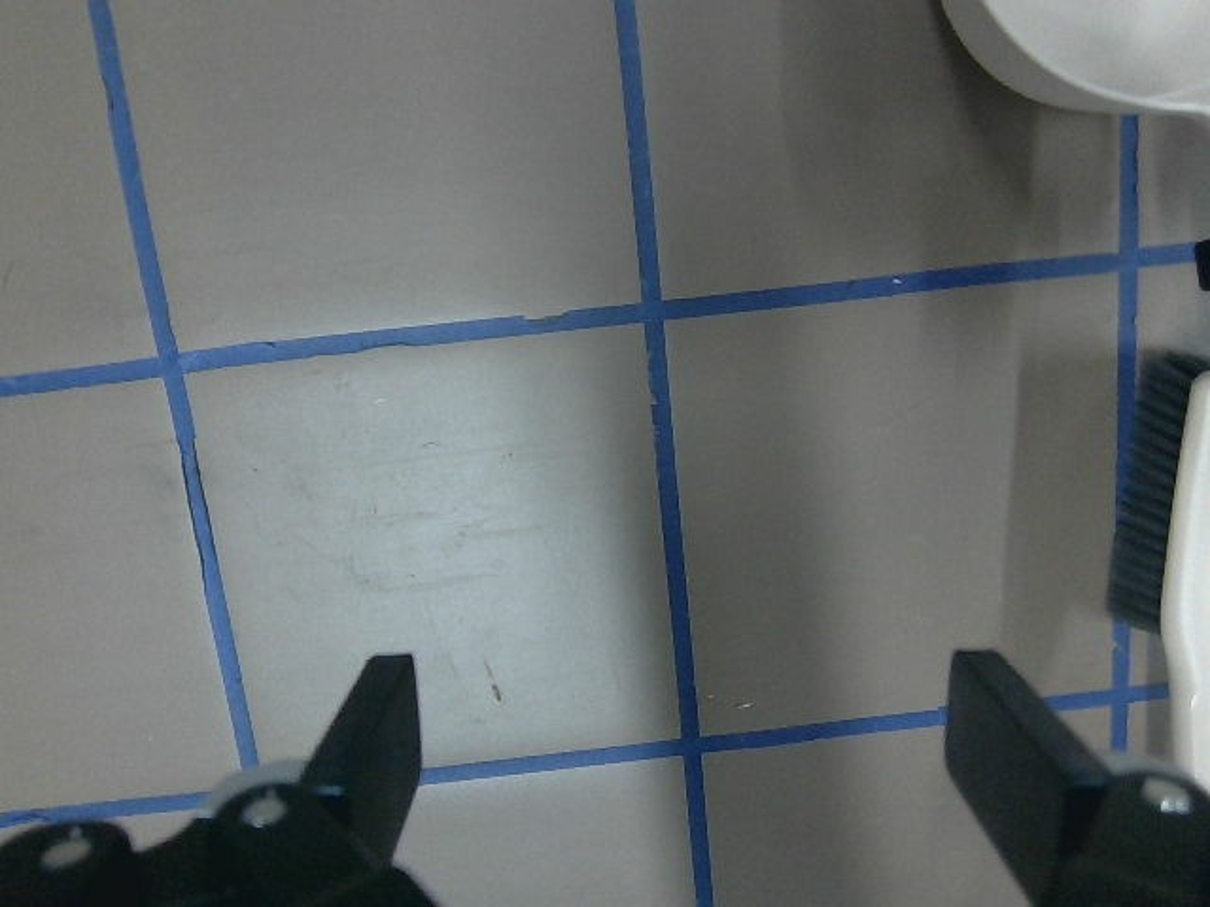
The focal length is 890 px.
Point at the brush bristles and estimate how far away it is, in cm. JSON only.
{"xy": [1142, 492], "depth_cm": 46.4}
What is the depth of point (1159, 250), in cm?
44.1
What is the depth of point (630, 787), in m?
0.488
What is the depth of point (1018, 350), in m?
0.449
